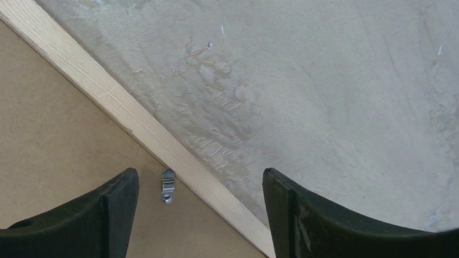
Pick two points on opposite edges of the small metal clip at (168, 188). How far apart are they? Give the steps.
Real size ≈ 2.3 cm
Opposite edges: (168, 168), (168, 203)
Apparent size = 203 - 168 = 35 px
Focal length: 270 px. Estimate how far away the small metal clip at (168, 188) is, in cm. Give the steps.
Depth = focal length * real size / apparent size = 270 * 2.3 / 35 = 17.7 cm
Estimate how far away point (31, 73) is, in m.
0.14
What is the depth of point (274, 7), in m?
0.18
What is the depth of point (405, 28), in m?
0.22
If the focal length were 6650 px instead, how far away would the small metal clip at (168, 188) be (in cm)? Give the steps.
Depth = focal length * real size / apparent size = 6650 * 2.3 / 35 = 437.0 cm
